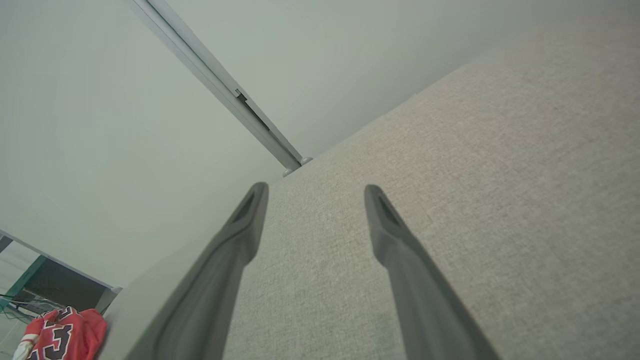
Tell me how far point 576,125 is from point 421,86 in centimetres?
47.2

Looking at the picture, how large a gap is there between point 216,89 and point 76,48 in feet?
1.068

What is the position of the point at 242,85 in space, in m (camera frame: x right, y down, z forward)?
(-0.187, -0.228, 0.601)

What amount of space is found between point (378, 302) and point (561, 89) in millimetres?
243

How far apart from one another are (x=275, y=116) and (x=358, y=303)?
1.818 feet

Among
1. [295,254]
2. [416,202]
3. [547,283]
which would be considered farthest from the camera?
[295,254]

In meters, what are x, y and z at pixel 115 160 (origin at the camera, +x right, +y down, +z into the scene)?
(-0.597, -0.049, 0.700)

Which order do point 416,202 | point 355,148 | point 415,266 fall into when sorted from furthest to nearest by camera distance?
point 355,148
point 416,202
point 415,266

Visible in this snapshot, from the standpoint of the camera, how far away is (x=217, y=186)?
763 millimetres

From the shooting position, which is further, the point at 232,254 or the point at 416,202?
the point at 416,202

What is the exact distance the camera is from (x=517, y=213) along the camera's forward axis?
160 mm

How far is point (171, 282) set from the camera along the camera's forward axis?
41.2cm

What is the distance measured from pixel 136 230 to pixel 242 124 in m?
0.602

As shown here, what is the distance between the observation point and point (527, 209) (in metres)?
0.157

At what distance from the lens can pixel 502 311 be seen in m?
0.131

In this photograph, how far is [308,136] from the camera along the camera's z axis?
687 millimetres

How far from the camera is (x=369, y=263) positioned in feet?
0.655

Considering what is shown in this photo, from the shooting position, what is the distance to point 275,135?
0.687 metres

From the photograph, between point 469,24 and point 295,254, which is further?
point 469,24

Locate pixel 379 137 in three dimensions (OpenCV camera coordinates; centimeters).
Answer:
(8.4, -5.5, 33.1)

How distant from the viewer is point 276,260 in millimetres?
271

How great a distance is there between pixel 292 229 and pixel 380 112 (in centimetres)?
46.7

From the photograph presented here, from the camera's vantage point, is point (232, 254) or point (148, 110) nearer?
point (232, 254)
